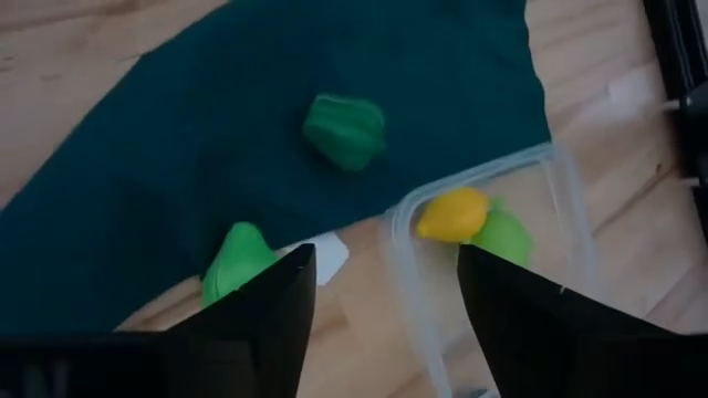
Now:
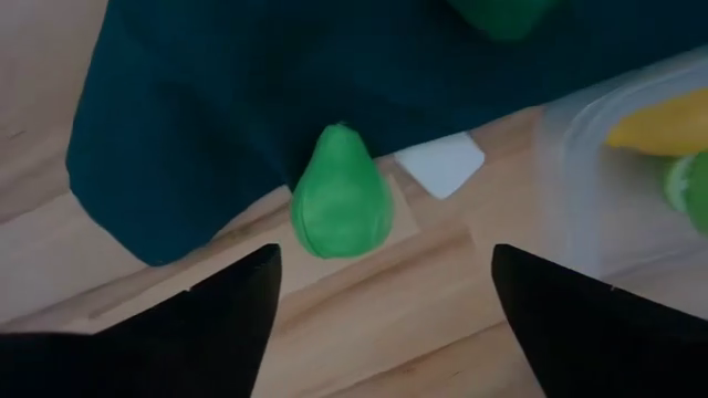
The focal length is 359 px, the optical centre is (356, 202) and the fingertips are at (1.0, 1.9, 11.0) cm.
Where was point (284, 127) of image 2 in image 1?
[204, 222]
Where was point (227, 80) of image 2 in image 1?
[170, 181]
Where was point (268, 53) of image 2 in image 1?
[202, 167]
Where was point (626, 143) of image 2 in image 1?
[430, 232]
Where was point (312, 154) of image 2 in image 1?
[221, 245]
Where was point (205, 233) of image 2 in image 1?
[113, 320]
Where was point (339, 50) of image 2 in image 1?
[249, 171]
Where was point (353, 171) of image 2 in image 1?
[258, 253]
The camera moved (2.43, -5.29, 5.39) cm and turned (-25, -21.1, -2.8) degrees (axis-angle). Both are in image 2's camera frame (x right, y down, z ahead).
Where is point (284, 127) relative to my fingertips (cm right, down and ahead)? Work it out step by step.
In image 1: (204, 222)
Lens distortion: small
Corrected for the turn = (204, 222) rotated by (25, 21.1, 2.8) degrees = (344, 57)
Shift in y = 57 − 127 = -70 px
Pixels from centre = 57 − 202 = -145 px
Depth = (focal length × move down − pixels from centre × move ahead) ÷ shift = (359 × (-5.29) − (-145) × 5.39) ÷ (-70) = (-1899.11 − (-781.55)) ÷ (-70) = -1117.56 ÷ (-70) = 16.0 cm
Right of the camera = (x − centre x) × depth ÷ focal length = (284 − 356) × 16.0 ÷ 359 = -3.2 cm
Down from the camera = (y − centre y) × depth ÷ focal length = (127 − 202) × 16.0 ÷ 359 = -3.3 cm
From the fingertips = (right, down, depth) − fingertips = (-3.2, -3.3, 16.0) − (1.0, 1.9, 11.0) = (-4.2, -5.2, 5.0) cm
Is that point where the fingertips would close? no
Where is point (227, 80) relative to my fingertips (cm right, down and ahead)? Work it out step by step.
In image 1: (170, 181)
Lens distortion: small
Corrected for the turn = (170, 181) rotated by (25, 21.1, 2.8) degrees = (310, 13)
Shift in x = 310 − 227 = 83 px
Pixels from centre = 310 − 356 = -46 px
Depth = (focal length × move right − pixels from centre × move ahead) ÷ shift = (359 × 2.43 − (-46) × 5.39) ÷ 83 = (872.37 − (-247.94)) ÷ 83 = 1120.31 ÷ 83 = 13.5 cm
Right of the camera = (x − centre x) × depth ÷ focal length = (227 − 356) × 13.5 ÷ 359 = -4.9 cm
Down from the camera = (y − centre y) × depth ÷ focal length = (80 − 202) × 13.5 ÷ 359 = -4.6 cm
From the fingertips = (right, down, depth) − fingertips = (-4.9, -4.6, 13.5) − (1.0, 1.9, 11.0) = (-5.9, -6.5, 2.5) cm
Is that point where the fingertips would close? no
